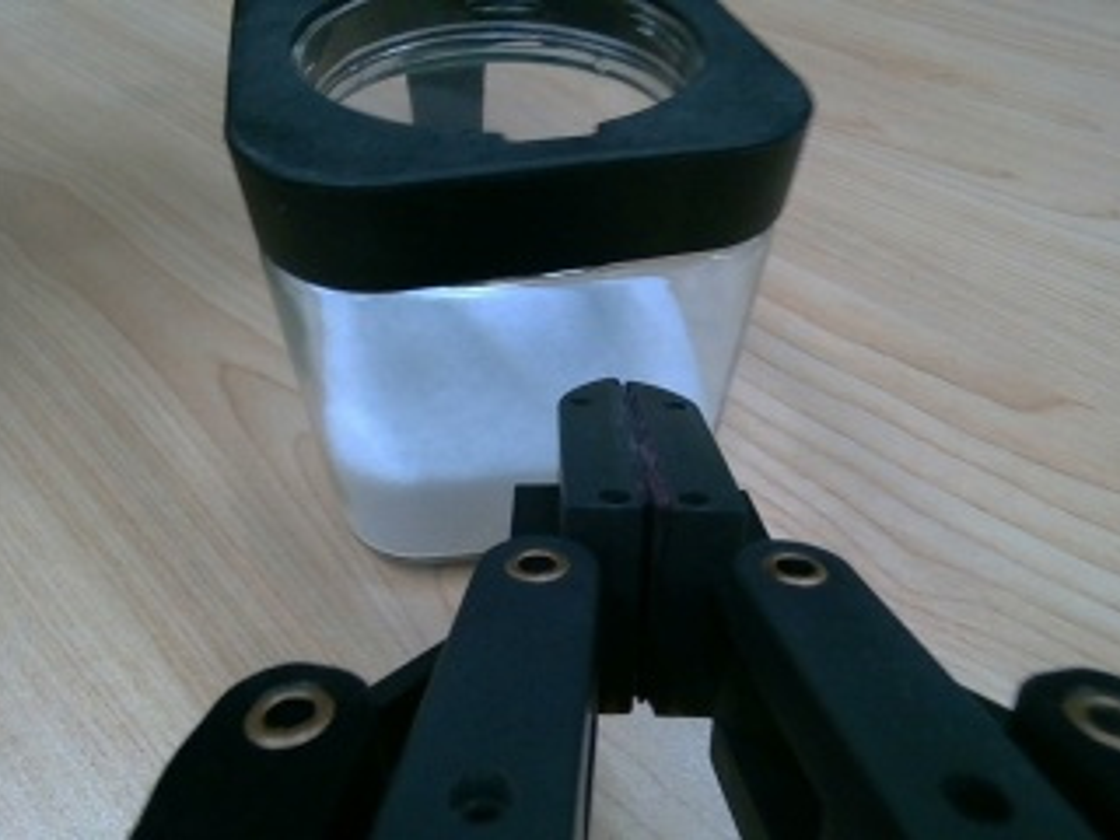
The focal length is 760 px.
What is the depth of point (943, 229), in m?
0.22
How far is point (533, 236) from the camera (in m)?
0.09
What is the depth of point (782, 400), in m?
0.17
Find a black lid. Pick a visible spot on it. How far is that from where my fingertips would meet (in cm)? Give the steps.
Where the fingertips would meet: pixel (619, 464), depth ≈ 11.2 cm
Black lid: pixel (393, 204), depth ≈ 8.2 cm
Ahead = object depth − fingertip depth = 8.2 − 11.2 = -3.0 cm
Right of the fingertips ≈ -2.7 cm
Down from the fingertips ≈ -3.0 cm
Straight-line distance = √(ahead² + right² + down²) = √((-3.0)² + (-2.7)² + (-3.0)²) = 5.0 cm
